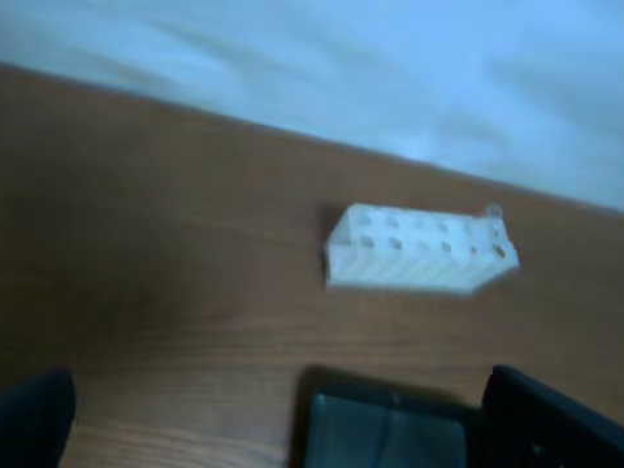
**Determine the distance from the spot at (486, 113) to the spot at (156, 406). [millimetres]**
492 millimetres

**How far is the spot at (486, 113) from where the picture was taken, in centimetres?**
53.0 centimetres

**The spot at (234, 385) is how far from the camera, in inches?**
15.9 inches

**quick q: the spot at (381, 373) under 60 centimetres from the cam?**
yes

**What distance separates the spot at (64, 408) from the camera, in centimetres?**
9.1 centimetres

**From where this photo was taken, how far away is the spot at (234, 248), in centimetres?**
47.4 centimetres

